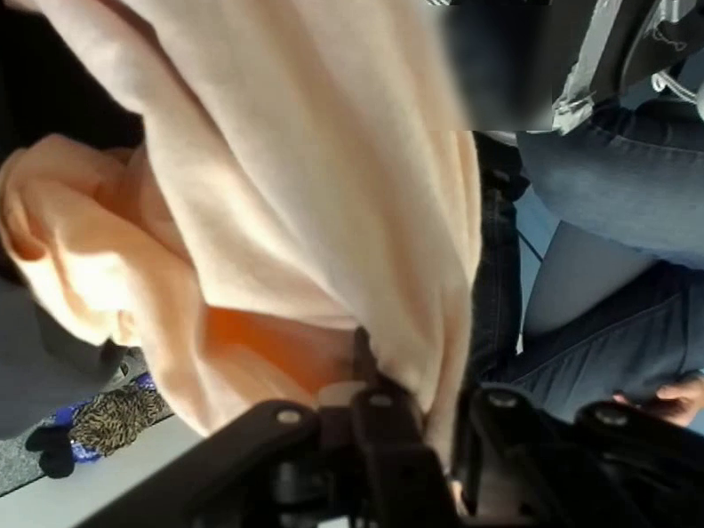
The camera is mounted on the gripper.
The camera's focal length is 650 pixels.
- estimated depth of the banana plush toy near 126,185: banana plush toy not found
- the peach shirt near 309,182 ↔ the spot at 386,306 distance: 3 centimeters
